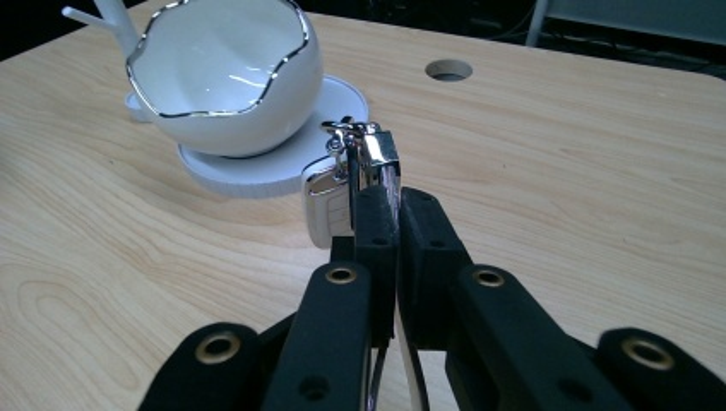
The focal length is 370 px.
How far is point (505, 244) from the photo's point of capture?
240mm

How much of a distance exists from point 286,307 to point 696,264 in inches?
9.65

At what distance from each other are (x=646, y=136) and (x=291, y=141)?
0.29 meters

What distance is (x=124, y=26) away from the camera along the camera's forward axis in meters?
0.32

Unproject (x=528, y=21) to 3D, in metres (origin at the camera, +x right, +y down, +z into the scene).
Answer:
(0.779, -0.863, 1.736)

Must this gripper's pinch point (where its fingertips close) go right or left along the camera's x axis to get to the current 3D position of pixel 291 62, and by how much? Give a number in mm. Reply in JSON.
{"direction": "left", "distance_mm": 54}

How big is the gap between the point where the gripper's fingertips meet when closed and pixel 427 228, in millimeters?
28

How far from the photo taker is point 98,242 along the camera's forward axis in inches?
10.43

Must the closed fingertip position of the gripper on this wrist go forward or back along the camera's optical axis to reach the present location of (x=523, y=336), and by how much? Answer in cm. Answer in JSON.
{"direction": "back", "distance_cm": 5.6}

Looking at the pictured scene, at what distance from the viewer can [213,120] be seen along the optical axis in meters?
0.24

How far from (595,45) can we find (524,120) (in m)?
1.86

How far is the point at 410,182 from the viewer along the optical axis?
0.28 m

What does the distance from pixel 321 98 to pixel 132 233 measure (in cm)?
19.2

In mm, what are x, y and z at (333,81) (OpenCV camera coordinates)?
(-29, -123, 370)

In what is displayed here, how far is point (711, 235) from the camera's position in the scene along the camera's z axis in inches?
9.20

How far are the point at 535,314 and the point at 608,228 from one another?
0.736 ft

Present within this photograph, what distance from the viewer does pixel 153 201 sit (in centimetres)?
29.0

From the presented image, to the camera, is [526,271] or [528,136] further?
[528,136]

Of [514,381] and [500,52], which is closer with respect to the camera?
[514,381]

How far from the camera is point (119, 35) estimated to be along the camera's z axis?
32.3cm

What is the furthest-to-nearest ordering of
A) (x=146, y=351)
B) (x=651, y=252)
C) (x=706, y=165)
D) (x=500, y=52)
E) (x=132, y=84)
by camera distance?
(x=500, y=52) > (x=706, y=165) > (x=132, y=84) > (x=651, y=252) > (x=146, y=351)

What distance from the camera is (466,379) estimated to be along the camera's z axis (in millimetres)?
70

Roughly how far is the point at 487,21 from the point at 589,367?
2177 mm

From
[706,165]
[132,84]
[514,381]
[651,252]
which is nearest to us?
[514,381]

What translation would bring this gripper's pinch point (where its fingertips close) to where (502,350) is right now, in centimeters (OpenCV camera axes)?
(1.2, 1.5, -5.8)

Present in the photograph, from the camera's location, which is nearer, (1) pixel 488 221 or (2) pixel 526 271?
(2) pixel 526 271

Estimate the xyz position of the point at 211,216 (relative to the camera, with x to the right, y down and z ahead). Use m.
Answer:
(-0.111, 0.008, 0.274)
